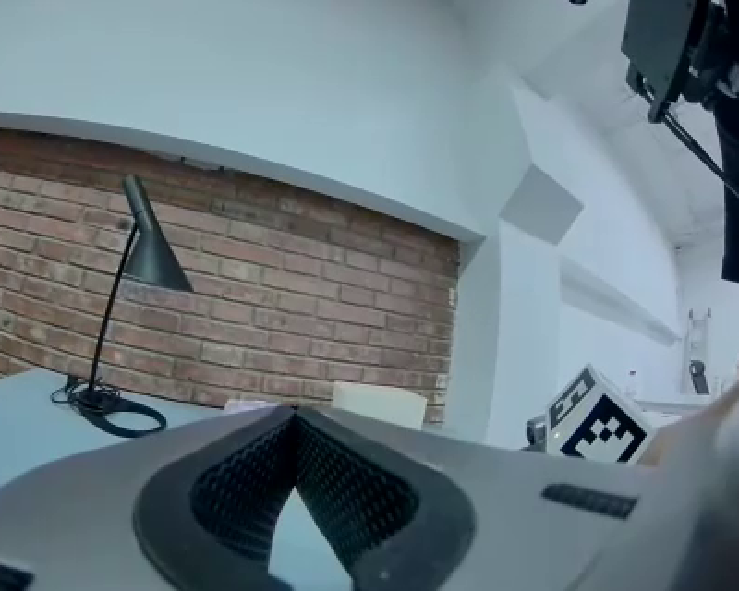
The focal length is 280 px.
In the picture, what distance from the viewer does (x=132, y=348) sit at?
1.750 ft

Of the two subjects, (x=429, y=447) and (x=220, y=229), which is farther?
(x=220, y=229)

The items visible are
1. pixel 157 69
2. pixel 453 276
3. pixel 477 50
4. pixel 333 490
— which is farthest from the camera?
pixel 477 50

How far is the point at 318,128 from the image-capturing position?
2.289 ft

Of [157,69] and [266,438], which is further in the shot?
[157,69]

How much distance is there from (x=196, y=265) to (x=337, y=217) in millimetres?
446

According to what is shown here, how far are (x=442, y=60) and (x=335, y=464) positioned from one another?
150.9cm

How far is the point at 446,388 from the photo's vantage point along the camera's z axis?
1.009 metres

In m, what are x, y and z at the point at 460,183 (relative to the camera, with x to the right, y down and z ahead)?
(0.335, -0.384, 0.957)

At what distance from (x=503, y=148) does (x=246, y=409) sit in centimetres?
112.7

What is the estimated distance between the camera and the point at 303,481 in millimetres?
92

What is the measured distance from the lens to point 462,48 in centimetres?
115.7

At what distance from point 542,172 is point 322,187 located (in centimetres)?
72.9

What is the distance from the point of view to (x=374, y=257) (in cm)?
90.0

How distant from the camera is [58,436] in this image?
0.761ft

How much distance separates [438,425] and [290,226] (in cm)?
83.7

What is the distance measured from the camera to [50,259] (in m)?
0.422

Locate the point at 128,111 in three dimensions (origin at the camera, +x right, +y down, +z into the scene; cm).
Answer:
(-57.7, -46.6, 43.6)

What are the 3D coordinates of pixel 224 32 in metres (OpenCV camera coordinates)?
(-0.398, -0.828, 0.568)

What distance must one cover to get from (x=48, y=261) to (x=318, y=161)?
797 millimetres

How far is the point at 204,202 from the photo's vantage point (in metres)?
0.648

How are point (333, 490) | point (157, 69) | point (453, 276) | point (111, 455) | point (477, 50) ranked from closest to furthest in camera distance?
point (111, 455) < point (333, 490) < point (157, 69) < point (453, 276) < point (477, 50)

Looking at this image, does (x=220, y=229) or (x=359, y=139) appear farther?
(x=359, y=139)
